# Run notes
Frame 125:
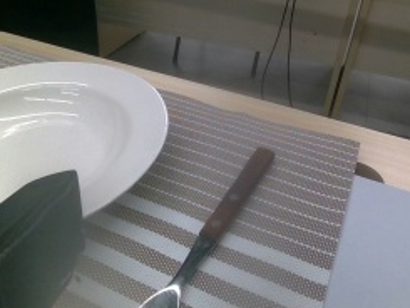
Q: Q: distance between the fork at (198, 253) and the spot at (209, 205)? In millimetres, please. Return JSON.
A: {"answer_mm": 43}
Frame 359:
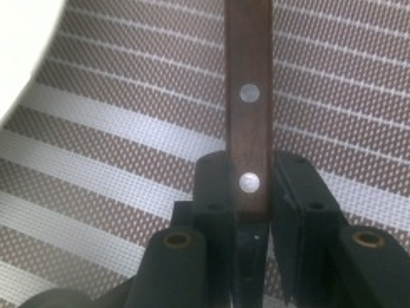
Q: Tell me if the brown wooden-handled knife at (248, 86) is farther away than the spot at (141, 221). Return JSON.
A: {"answer": false}
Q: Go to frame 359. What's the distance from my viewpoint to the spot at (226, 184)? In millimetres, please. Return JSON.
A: {"answer_mm": 84}
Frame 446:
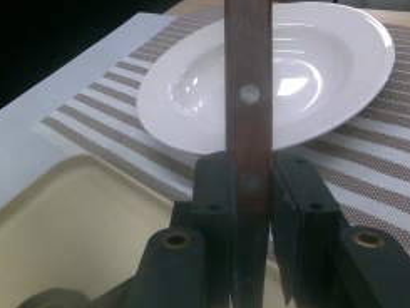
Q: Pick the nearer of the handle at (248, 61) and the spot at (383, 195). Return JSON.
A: {"answer": "handle at (248, 61)"}
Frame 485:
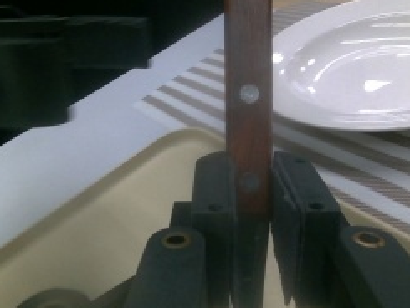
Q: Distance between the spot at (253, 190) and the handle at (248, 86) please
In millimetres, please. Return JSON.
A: {"answer_mm": 26}
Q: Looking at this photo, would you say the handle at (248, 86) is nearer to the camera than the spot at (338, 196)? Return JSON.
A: {"answer": true}
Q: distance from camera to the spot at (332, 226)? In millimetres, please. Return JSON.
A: {"answer_mm": 73}
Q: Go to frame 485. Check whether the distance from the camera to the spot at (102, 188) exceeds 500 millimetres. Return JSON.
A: {"answer": false}
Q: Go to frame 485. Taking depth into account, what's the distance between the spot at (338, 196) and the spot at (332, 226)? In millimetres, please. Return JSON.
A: {"answer_mm": 166}
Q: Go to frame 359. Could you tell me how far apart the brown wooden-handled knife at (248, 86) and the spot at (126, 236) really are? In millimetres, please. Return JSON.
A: {"answer_mm": 69}
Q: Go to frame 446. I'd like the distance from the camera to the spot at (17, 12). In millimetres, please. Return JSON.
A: {"answer_mm": 667}
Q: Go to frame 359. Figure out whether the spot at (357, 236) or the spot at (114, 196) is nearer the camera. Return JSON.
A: {"answer": "spot at (357, 236)"}
